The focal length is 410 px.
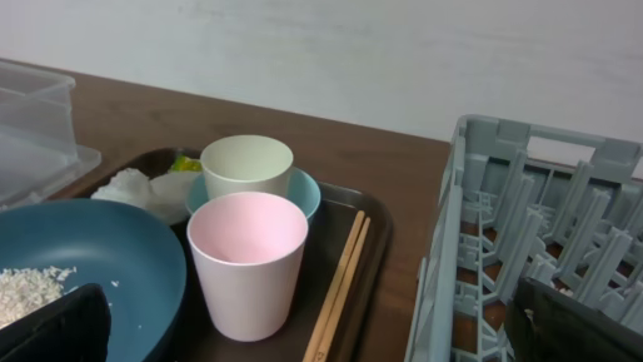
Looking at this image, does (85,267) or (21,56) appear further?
(21,56)

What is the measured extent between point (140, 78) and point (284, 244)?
1.912 feet

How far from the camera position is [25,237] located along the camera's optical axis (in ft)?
0.997

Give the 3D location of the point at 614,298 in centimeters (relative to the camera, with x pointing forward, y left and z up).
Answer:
(29.2, -20.3, -8.1)

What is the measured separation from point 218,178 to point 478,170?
286 millimetres

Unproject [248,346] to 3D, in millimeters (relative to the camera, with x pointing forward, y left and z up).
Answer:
(281, 51, -114)

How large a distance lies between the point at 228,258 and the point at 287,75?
16.12 inches

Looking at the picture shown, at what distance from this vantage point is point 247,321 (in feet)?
0.864

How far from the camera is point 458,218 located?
0.864 feet

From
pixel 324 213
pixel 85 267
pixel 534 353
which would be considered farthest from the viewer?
pixel 324 213

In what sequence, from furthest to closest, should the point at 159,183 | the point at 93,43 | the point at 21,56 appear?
the point at 21,56, the point at 93,43, the point at 159,183

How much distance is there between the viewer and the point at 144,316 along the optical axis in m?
0.279

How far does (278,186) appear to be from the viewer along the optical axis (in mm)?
313

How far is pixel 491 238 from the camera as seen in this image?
0.406m

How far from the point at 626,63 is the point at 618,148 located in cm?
17.0

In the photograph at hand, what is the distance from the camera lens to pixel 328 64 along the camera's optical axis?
23.93 inches

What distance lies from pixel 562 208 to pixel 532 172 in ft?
0.150

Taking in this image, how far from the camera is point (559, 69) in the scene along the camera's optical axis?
522mm

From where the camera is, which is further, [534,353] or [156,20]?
[156,20]

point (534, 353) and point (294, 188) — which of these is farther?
point (294, 188)

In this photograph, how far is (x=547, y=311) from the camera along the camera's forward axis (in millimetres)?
85

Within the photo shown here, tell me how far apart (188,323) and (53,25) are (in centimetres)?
71.8

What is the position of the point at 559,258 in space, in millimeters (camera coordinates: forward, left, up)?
(365, -207, -67)
